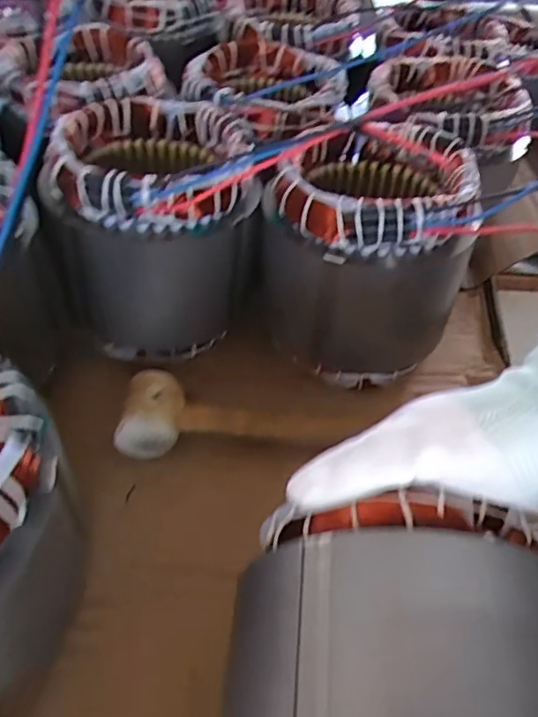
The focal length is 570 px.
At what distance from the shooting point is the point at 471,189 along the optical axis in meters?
0.372

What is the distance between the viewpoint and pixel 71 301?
0.458 metres

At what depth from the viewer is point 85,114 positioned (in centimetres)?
40.5

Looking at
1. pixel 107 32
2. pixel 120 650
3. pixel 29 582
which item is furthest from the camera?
pixel 107 32

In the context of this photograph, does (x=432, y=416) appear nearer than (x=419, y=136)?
Yes

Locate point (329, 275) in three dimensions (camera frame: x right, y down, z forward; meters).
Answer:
(0.039, -0.054, 0.370)

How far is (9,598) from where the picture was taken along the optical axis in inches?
9.40

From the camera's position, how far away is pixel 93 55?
534mm

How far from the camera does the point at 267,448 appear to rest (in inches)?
15.74

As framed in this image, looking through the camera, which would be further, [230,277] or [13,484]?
[230,277]

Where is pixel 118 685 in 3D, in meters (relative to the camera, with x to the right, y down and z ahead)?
(-0.083, 0.180, 0.312)

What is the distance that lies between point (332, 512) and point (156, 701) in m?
0.166

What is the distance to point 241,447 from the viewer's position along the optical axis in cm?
40.0

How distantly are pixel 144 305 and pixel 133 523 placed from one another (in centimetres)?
15.3

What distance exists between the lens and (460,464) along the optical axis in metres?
0.229

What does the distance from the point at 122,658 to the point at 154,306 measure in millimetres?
228

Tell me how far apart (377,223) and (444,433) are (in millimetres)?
160

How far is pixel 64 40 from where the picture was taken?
531 millimetres

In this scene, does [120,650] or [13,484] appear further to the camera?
[120,650]

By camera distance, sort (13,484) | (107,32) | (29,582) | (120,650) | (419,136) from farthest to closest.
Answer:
1. (107,32)
2. (419,136)
3. (120,650)
4. (29,582)
5. (13,484)

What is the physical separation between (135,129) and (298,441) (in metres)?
0.275

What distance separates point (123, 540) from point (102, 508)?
0.027m

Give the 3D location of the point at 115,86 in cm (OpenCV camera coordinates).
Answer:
(-12.2, -21.7, 45.4)
